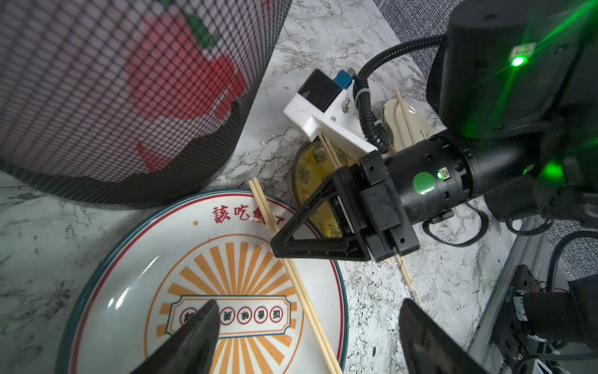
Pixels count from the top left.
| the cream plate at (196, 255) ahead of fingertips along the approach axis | 6.9 cm. |
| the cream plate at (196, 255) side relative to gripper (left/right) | Left. |
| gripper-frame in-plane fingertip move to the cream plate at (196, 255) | 9.1 cm left / 3.5 cm down. |
